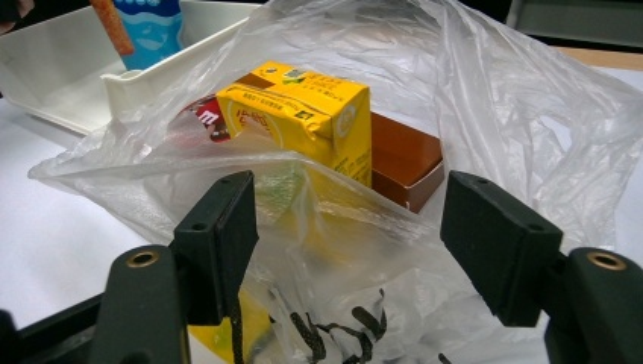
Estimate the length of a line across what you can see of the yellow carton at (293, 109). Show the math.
True span ≈ 7.3 cm
Opposite edges: (229, 86), (370, 137)
Span in the image = √((370 - 229)² + (137 - 86)²) = 150 px
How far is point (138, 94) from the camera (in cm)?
26.3
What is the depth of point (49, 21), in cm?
42.5
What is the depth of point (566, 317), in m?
0.064
